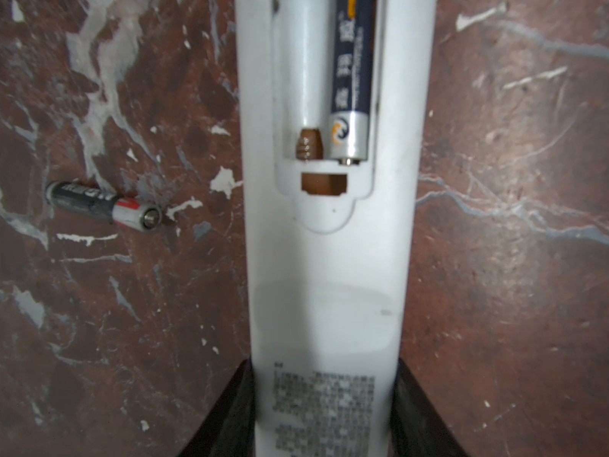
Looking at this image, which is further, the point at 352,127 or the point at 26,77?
the point at 26,77

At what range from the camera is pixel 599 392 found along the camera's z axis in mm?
77

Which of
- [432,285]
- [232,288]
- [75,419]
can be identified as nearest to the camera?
[432,285]

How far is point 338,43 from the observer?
0.059 meters

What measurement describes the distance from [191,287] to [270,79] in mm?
82

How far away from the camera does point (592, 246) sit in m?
0.069

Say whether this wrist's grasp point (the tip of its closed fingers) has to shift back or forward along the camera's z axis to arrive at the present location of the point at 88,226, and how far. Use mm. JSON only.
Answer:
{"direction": "forward", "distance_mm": 22}

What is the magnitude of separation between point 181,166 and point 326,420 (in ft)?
0.315

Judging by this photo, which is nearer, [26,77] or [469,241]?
[469,241]

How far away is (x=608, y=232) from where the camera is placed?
6.7 centimetres

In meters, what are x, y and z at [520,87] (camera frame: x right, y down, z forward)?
(0.059, -0.036, 0.065)

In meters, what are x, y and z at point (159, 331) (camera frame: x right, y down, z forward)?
(-0.064, 0.043, 0.120)

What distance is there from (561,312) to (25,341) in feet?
0.777

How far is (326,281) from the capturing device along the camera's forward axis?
7.2cm

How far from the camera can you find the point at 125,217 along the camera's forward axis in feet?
0.323

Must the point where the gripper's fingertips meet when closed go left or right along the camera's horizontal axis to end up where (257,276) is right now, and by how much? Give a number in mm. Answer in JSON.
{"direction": "left", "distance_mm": 21}

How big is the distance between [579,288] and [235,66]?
0.126 metres

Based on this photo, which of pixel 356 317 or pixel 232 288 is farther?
pixel 232 288

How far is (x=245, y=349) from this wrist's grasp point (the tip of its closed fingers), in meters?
0.035

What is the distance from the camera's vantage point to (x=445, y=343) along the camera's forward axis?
3.41 inches

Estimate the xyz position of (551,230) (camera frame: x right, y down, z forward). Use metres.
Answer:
(0.074, 0.001, 0.071)

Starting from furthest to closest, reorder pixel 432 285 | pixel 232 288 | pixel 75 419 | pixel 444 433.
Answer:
pixel 75 419, pixel 232 288, pixel 432 285, pixel 444 433

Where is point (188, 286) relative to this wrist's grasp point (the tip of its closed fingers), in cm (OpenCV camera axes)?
(-5.4, -2.8, 1.6)

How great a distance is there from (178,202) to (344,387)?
0.085 metres

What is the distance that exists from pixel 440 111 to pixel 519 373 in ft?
0.282

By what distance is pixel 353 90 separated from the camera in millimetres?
59

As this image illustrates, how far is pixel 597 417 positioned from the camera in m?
0.079
